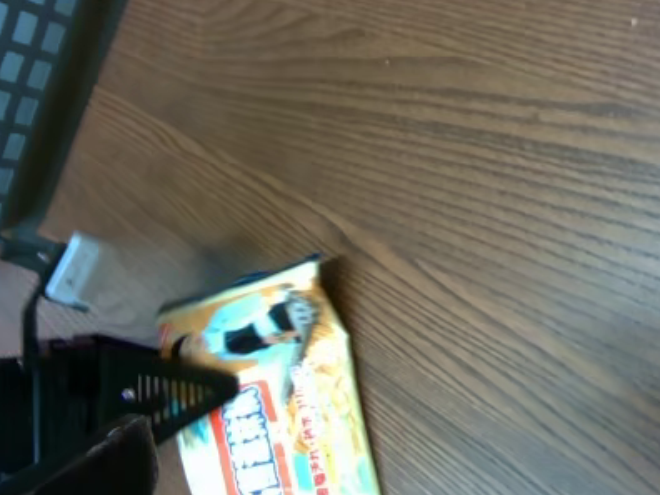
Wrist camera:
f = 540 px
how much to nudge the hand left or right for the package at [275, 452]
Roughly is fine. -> Something like 0.09 metres to the left.
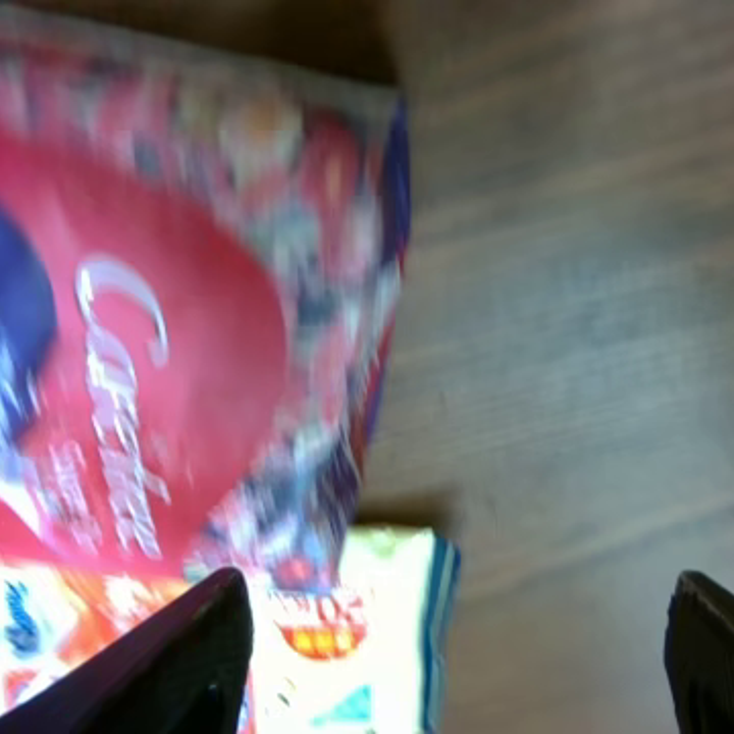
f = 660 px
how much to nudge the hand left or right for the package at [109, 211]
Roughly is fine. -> Something like 0.06 metres to the left.
